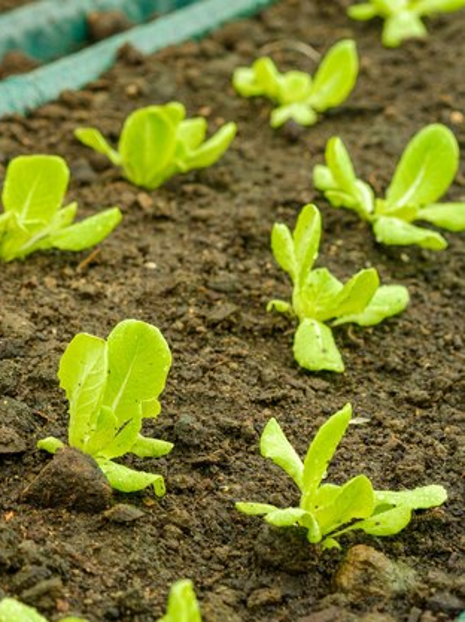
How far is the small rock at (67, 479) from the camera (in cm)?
114.9
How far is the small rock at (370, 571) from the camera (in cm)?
112.3
